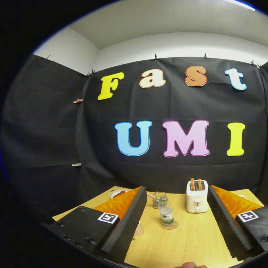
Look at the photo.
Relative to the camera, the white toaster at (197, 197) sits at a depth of 17.5 inches.
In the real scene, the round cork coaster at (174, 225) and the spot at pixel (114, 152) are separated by 30.2 inches, point to point.
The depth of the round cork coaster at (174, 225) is 15.5 inches.
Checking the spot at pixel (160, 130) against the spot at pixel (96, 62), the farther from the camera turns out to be the spot at pixel (96, 62).
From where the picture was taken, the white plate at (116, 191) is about 32.9 inches away.
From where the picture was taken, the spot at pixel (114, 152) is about 40.0 inches away.
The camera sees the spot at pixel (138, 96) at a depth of 39.1 inches.
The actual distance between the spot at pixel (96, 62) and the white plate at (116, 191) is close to 70.4 inches.
